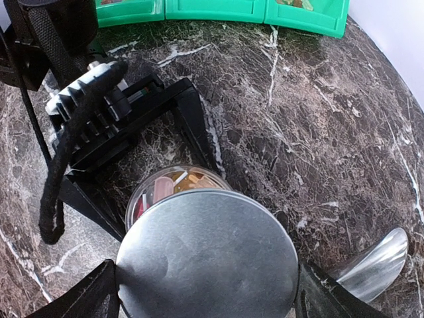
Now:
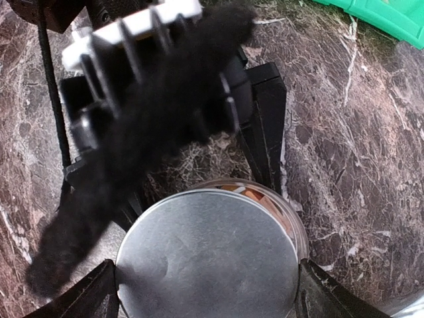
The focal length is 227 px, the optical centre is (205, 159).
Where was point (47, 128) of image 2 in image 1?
[35, 168]
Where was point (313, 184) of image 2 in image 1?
[249, 174]
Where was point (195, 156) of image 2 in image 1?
[150, 170]
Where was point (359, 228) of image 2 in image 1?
[302, 203]
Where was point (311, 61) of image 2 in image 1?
[235, 75]
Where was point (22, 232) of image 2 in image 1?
[27, 255]
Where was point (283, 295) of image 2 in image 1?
moved
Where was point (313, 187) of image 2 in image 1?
[250, 176]
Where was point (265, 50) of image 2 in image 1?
[195, 75]
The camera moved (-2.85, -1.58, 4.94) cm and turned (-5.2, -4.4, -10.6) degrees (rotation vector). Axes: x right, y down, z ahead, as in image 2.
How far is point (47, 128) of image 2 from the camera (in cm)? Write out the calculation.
In image 1: (35, 168)
Lens distortion: too large to triangulate
Depth by eye ≈ 17.3 cm
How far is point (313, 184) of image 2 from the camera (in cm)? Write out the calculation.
In image 1: (249, 174)
Lens distortion: too large to triangulate
Depth by eye ≈ 17.0 cm
